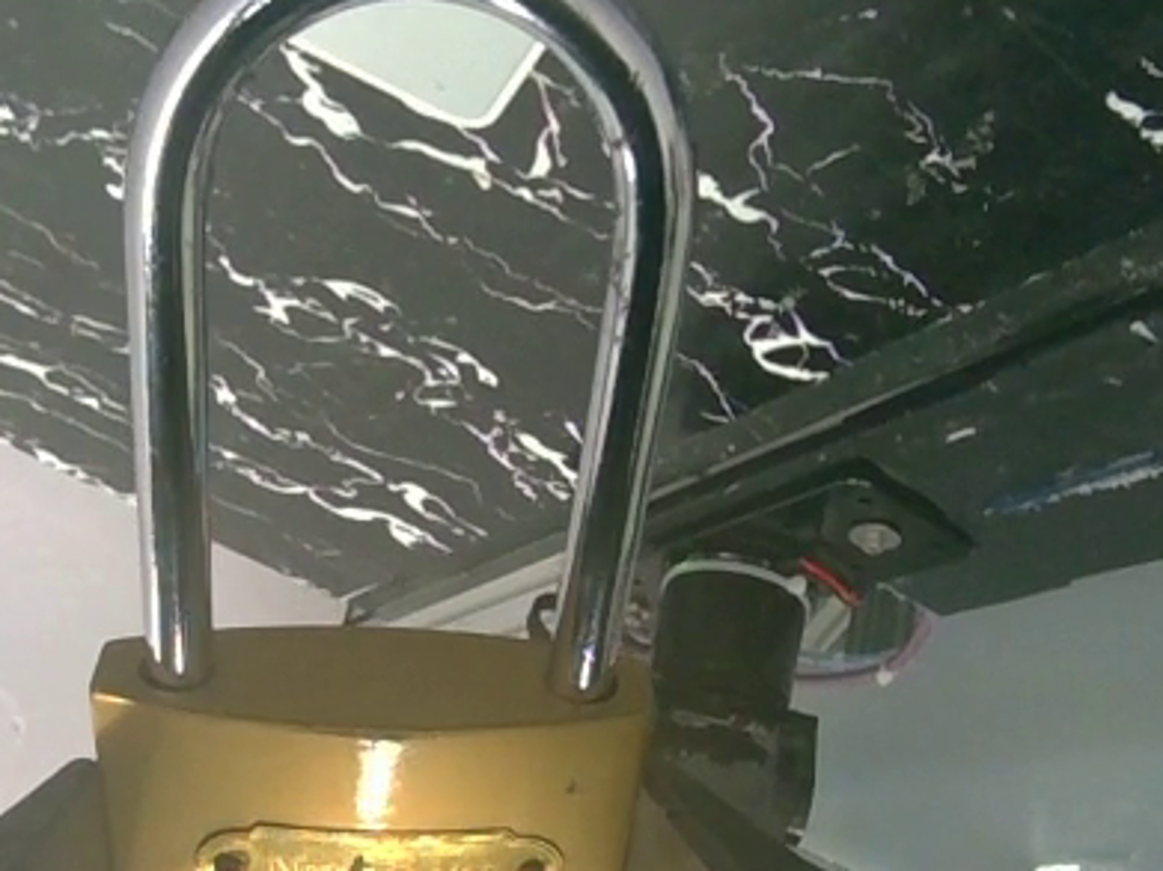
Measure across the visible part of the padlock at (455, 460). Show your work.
Real size ≈ 4.8 cm
Endpoints: (135, 440), (646, 473)
Size in pixels = sqrt((646 - 135)^2 + (473 - 440)^2) = 512 px
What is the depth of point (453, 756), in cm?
13.5
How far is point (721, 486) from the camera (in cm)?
52.3
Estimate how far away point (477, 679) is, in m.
0.145
